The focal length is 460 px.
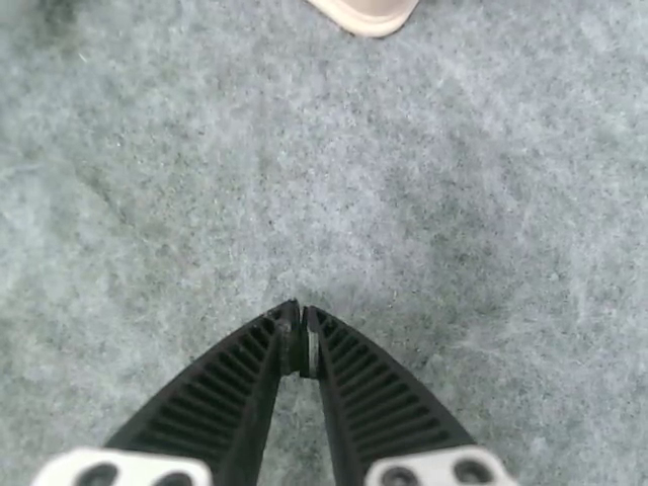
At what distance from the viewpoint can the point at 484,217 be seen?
0.570 feet

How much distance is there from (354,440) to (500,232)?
0.117 m

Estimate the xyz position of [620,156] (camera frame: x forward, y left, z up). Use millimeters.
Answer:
(196, -122, 37)

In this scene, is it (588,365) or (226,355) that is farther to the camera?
(588,365)

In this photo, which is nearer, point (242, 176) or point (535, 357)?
point (242, 176)

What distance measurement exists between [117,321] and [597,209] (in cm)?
18.3

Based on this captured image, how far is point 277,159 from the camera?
154 mm

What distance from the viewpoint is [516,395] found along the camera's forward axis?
0.166m

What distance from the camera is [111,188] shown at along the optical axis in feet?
0.449

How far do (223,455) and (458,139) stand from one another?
140mm

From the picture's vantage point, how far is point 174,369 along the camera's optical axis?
0.441 ft

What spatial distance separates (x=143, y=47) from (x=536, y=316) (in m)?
0.166

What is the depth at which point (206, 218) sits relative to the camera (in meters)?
0.144

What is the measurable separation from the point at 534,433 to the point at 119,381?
140 mm

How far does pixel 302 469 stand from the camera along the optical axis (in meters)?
0.140

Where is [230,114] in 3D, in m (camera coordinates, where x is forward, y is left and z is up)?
(0.151, 0.034, 0.042)

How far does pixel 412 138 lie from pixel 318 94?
38mm

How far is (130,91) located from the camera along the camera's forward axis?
0.467 ft

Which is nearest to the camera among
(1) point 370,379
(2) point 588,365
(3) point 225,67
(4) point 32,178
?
(1) point 370,379

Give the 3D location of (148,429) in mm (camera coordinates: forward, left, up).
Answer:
(81, 33, -33)

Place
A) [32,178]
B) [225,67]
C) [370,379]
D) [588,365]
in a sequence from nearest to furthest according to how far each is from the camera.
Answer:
[370,379] → [32,178] → [225,67] → [588,365]

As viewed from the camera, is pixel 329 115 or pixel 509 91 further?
pixel 509 91

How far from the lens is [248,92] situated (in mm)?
154
